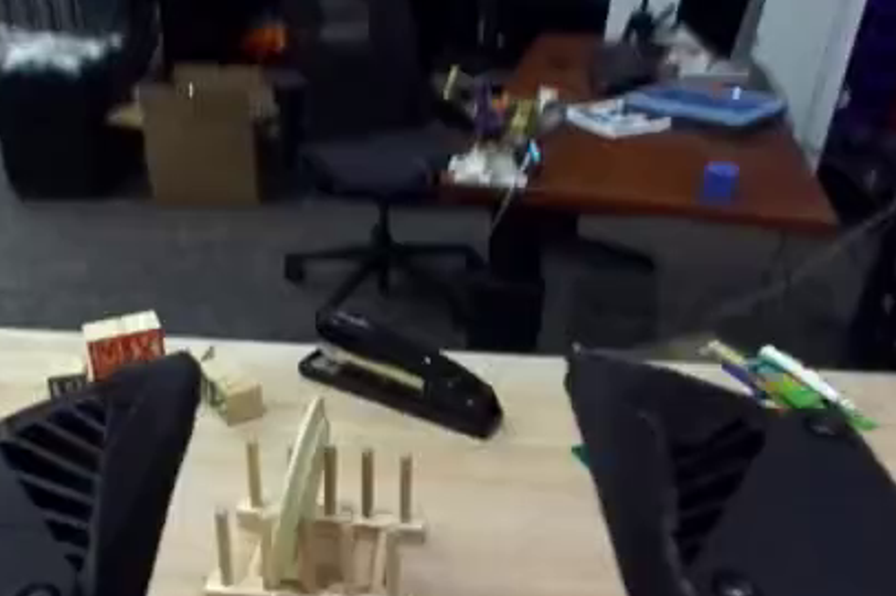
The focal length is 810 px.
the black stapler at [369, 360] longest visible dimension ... 6 inches
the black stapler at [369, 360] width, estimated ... 2 inches
